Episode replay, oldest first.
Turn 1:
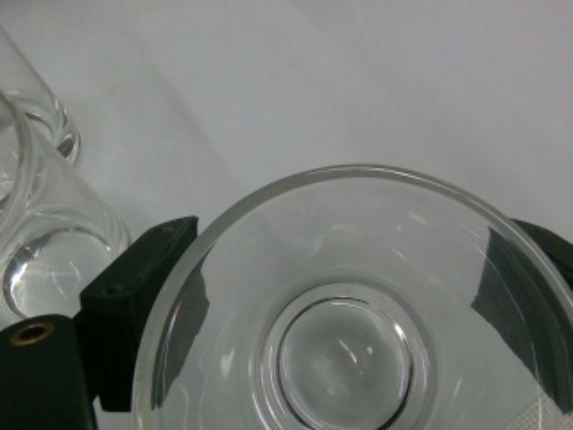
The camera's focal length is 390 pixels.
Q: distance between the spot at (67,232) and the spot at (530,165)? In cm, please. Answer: 22.0 cm
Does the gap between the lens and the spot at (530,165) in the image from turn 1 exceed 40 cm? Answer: no
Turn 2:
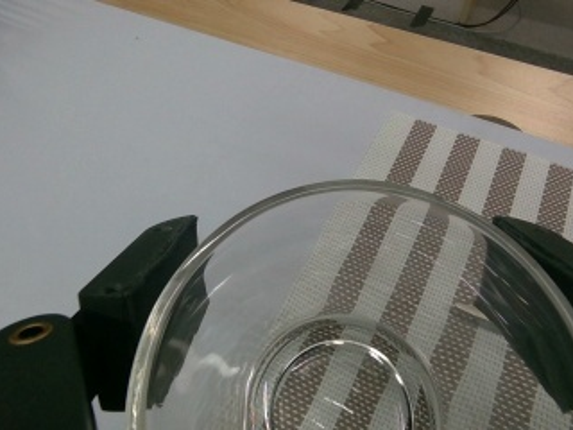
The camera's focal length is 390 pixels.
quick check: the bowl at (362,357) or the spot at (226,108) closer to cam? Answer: the bowl at (362,357)
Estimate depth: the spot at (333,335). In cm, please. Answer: 13.1 cm
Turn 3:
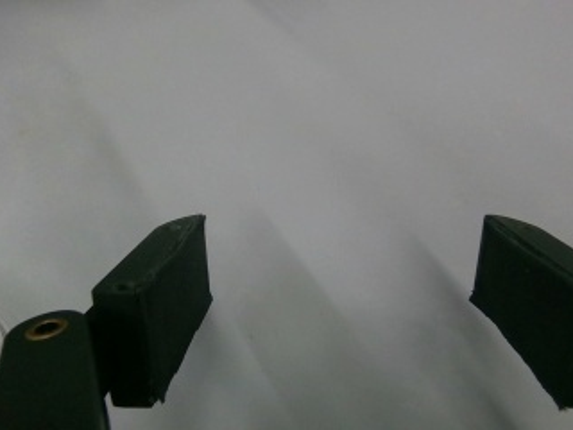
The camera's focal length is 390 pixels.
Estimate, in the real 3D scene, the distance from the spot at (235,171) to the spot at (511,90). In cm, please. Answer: 11.3 cm
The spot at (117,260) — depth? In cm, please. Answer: 13.0 cm
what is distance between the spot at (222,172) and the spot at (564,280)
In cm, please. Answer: 11.1 cm
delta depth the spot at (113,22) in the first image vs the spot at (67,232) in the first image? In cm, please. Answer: 5.8 cm
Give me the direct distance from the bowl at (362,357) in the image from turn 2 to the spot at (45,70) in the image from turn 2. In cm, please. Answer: 24.9 cm
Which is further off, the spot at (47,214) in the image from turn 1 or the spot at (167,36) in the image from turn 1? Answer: the spot at (167,36) in the image from turn 1
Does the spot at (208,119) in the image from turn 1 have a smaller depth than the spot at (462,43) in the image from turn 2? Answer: yes
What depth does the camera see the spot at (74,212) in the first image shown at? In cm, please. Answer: 18.3 cm
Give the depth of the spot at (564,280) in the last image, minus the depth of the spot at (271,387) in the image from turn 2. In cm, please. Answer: -5.9 cm
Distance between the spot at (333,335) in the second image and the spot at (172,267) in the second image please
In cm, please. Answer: 7.0 cm
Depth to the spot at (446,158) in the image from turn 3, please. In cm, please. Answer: 13.6 cm
